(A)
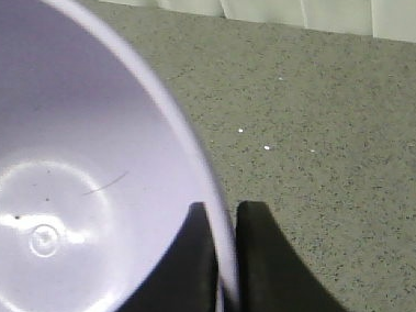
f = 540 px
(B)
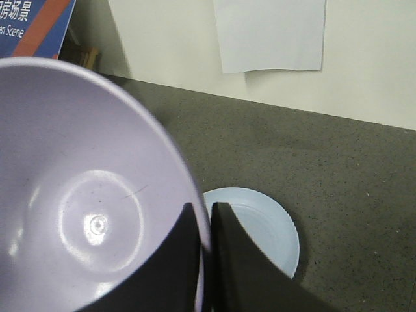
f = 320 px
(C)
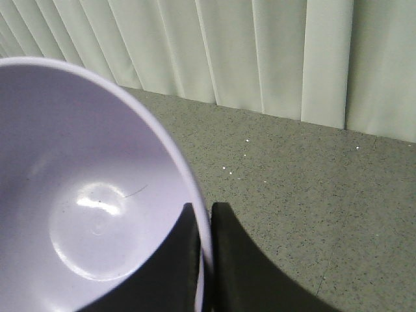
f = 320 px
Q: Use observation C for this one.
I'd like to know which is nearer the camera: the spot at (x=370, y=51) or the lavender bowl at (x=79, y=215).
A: The lavender bowl at (x=79, y=215).
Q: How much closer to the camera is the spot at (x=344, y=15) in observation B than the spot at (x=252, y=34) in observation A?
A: 17.5 centimetres.
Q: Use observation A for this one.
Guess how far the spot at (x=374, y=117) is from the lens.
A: 59.1 centimetres.
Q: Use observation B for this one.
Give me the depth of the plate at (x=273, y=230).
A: 52.2 centimetres.
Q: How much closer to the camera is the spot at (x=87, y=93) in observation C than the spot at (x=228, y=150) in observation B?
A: 57.4 centimetres.
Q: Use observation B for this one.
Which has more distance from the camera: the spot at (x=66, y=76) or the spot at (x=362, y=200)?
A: The spot at (x=362, y=200).
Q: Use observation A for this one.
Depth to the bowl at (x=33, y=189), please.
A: 17.5 centimetres.
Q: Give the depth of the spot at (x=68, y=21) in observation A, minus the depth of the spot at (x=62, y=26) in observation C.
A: -86.1 centimetres.
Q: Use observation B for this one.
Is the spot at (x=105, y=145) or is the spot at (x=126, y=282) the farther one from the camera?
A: The spot at (x=105, y=145).
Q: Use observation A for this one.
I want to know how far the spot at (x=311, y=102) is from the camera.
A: 63.4 centimetres.
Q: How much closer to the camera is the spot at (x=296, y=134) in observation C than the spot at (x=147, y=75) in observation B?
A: 31.2 centimetres.
